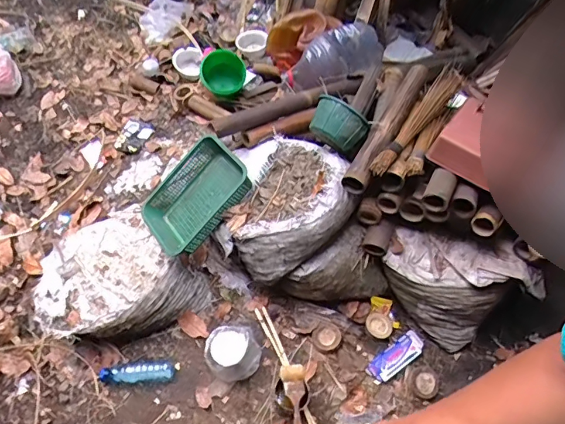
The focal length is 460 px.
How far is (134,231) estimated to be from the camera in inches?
60.29

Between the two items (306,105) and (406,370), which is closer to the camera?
(406,370)

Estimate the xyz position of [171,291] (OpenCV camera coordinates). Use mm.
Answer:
(-341, 244, 1433)

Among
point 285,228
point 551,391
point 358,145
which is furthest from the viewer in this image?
point 358,145

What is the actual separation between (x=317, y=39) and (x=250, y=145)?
51.4 centimetres

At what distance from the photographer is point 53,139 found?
1.79 metres

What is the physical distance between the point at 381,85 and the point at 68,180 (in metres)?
1.18

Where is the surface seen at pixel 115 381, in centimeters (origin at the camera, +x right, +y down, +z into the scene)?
(-50.8, 51.5, 141.7)

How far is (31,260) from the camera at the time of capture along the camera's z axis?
159.3cm

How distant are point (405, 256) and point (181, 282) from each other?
0.70 m

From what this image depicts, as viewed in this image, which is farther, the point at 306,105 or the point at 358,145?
the point at 306,105

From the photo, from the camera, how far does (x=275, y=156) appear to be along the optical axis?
1.49 meters

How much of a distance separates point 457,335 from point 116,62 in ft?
5.50

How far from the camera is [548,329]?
1.48 m

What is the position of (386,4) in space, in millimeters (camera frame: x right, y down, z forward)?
(435, -862, 1932)

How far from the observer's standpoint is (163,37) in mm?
1982

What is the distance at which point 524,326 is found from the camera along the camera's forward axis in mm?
1459

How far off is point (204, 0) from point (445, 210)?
1.54 metres

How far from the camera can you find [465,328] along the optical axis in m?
1.42

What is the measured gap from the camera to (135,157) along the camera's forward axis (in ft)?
5.71

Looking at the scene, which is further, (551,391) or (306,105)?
(306,105)

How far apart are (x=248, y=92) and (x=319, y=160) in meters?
0.62

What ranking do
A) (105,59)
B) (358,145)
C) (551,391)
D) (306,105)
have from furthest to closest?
(105,59), (306,105), (358,145), (551,391)
